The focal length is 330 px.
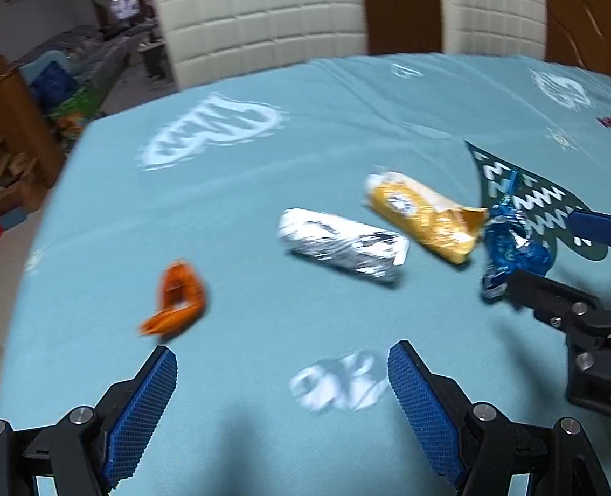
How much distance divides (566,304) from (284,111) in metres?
0.334

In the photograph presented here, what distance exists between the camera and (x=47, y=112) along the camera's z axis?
1703mm

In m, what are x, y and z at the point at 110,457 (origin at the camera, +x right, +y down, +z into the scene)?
(-0.045, 0.049, 0.056)

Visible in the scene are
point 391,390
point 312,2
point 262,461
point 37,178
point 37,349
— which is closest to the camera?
point 262,461

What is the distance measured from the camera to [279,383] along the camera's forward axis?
0.544ft

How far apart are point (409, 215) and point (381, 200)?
0.023m

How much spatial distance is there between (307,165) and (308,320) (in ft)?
0.482

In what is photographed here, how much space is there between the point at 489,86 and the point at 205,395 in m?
0.520

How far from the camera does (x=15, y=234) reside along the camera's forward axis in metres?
1.467

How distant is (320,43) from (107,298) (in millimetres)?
608

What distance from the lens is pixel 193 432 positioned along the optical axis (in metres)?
0.149

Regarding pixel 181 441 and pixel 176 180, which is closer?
pixel 181 441

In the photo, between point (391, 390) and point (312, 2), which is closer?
point (391, 390)

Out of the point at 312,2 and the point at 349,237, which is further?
the point at 312,2

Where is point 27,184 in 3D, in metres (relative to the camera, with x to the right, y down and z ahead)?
(-1.698, -0.416, 1.481)

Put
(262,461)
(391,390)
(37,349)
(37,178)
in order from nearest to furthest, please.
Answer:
(262,461) < (391,390) < (37,349) < (37,178)

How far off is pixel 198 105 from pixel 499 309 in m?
0.407

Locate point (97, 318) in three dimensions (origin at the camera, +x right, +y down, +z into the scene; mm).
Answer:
(-146, 49, 197)

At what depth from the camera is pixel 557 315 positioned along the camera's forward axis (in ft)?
0.351

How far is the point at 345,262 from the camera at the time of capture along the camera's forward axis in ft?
0.652

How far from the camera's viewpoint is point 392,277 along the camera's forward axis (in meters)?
0.193

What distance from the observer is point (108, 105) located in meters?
2.481

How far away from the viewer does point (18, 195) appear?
1.456 m
